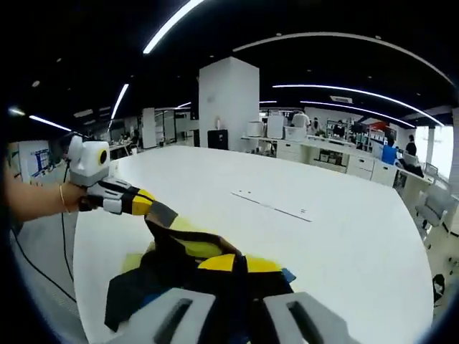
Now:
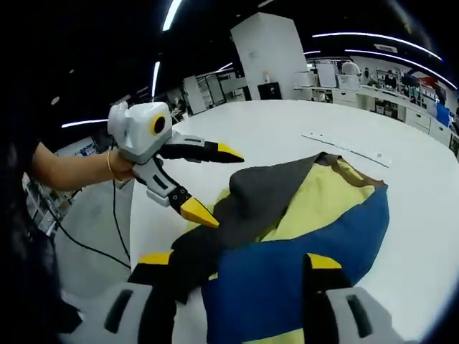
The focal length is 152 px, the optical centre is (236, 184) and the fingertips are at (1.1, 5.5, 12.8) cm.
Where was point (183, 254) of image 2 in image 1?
[118, 291]
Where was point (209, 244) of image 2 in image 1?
[137, 286]
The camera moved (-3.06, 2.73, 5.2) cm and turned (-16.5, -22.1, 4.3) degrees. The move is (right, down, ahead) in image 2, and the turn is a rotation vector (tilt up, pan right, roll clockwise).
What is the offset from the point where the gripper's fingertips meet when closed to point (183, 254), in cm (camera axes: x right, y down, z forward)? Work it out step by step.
Match in image 1: (118, 291)
Lens distortion: too large to triangulate
Depth by eye ≈ 20.2 cm
Right of the camera ≈ -8.1 cm
Down from the camera ≈ 10.6 cm
From the fingertips = (right, down, depth) - fingertips = (-8.1, 10.6, 20.2) - (1.1, 5.5, 12.8) = (-9.2, 5.1, 7.4) cm
Between the fingers? no
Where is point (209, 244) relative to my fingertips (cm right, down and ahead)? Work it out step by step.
Match in image 1: (137, 286)
Lens distortion: too large to triangulate
Depth by eye ≈ 20.5 cm
Right of the camera ≈ -4.0 cm
Down from the camera ≈ 8.8 cm
From the fingertips = (right, down, depth) - fingertips = (-4.0, 8.8, 20.5) - (1.1, 5.5, 12.8) = (-5.1, 3.3, 7.7) cm
Between the fingers? no
